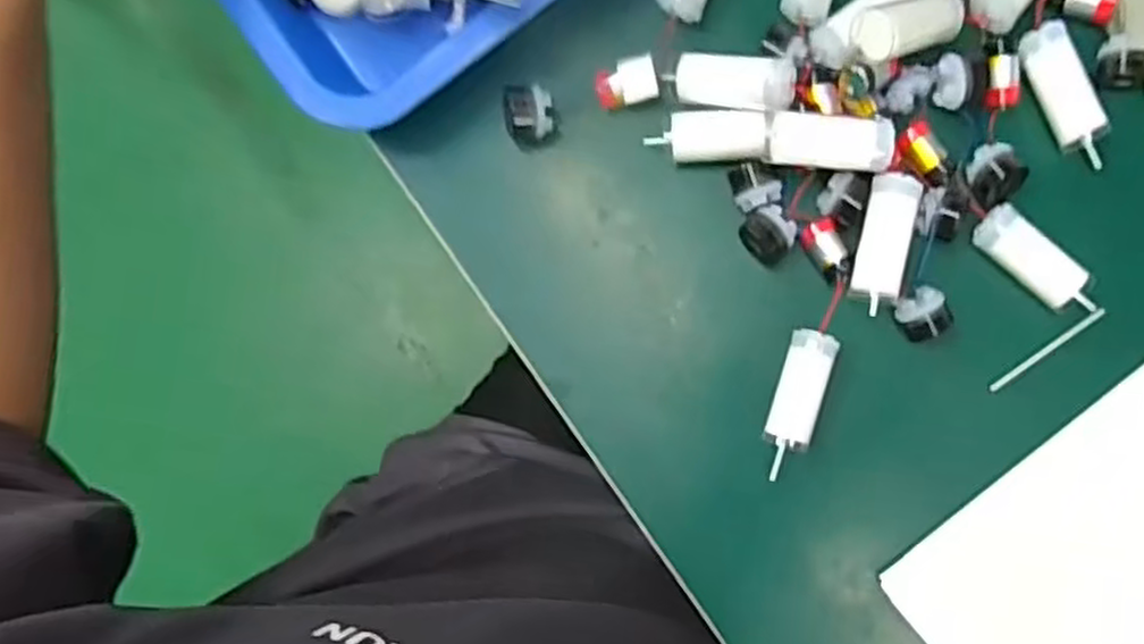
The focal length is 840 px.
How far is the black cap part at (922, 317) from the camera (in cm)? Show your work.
Edge pixels: (899, 329), (946, 298)
True size: about 2.5 cm
Size in pixels = sqrt((946 - 899)^2 + (329 - 298)^2) = 56 px
Distance = focal length * true size / size in pixels = 840 * 2.5 / 56 = 37.5 cm
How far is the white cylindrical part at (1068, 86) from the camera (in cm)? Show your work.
Edge pixels: (1034, 28), (1099, 169)
True size: about 6.6 cm
Size in pixels = sqrt((1099 - 1034)^2 + (169 - 28)^2) = 155 px
Distance = focal length * true size / size in pixels = 840 * 6.6 / 155 = 35.8 cm
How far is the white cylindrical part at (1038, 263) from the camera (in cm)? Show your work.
Edge pixels: (983, 216), (1084, 303)
True size: about 5.7 cm
Size in pixels = sqrt((1084 - 983)^2 + (303 - 216)^2) = 133 px
Distance = focal length * true size / size in pixels = 840 * 5.7 / 133 = 36.0 cm
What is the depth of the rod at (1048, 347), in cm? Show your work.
Edge pixels: (991, 392), (1103, 308)
True size: about 6.1 cm
Size in pixels = sqrt((1103 - 991)^2 + (392 - 308)^2) = 140 px
Distance = focal length * true size / size in pixels = 840 * 6.1 / 140 = 36.6 cm
